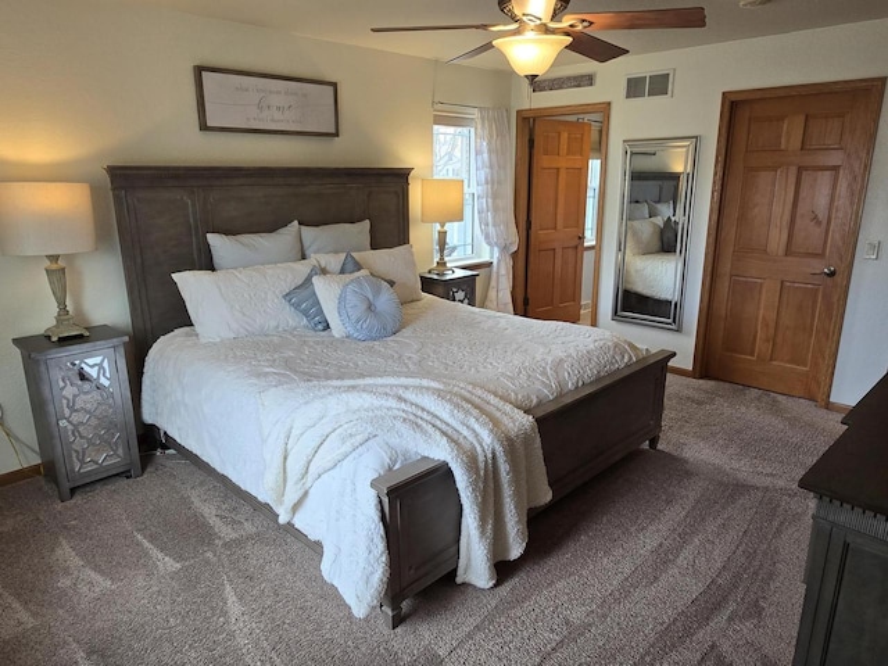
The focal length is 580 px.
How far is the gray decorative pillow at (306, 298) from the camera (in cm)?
321.1
